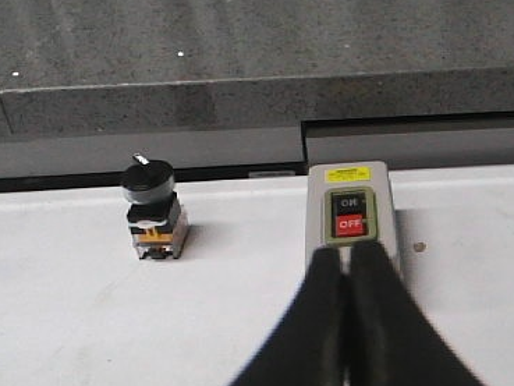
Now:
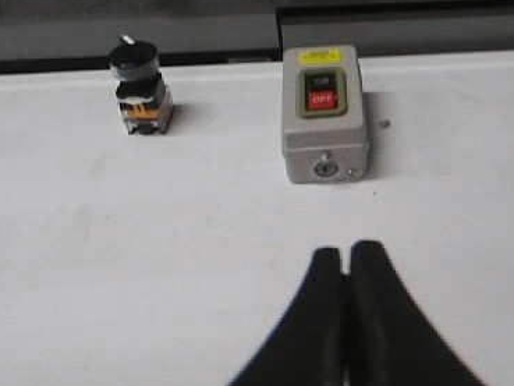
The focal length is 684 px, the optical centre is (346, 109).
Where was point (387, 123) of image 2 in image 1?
[422, 245]
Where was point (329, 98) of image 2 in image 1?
[358, 222]
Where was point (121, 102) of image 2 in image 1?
[132, 226]
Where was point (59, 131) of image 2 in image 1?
[65, 257]
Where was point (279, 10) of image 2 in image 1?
[304, 123]
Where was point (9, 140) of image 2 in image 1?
[11, 267]
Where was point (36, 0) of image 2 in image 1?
[51, 116]
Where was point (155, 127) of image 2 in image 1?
[168, 252]
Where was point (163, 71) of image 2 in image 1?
[180, 189]
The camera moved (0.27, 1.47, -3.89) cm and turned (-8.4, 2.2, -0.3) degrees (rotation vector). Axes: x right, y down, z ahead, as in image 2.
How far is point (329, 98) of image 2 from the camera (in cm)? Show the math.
In image 1: (358, 222)
Lens distortion: small
Corrected for the turn = (358, 222) rotated by (8.4, -2.2, 0.3) degrees = (331, 121)
Parallax in y = 121 - 98 = 23 px
Pixels from centre = 121 - 109 = 12 px
Depth = (focal length * move down - pixels from centre * move ahead) / parallax = (684 * 1.47 - 12 * (-3.89)) / 23 = (1005.48 - (-46.68)) / 23 = 1052.16 / 23 = 45.7 cm
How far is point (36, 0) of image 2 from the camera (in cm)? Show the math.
In image 1: (51, 116)
Lens distortion: small
Corrected for the turn = (51, 116) rotated by (8.4, -2.2, 0.3) degrees = (16, 13)
Parallax in x = 16 - 36 = -20 px
Pixels from centre = 16 - 346 = -330 px
Depth = (focal length * move right - pixels from centre * move ahead) / parallax = (684 * 0.27 - (-330) * (-3.89)) / (-20) = (184.68 - 1283.7) / (-20) = -1099.02 / (-20) = 55.0 cm
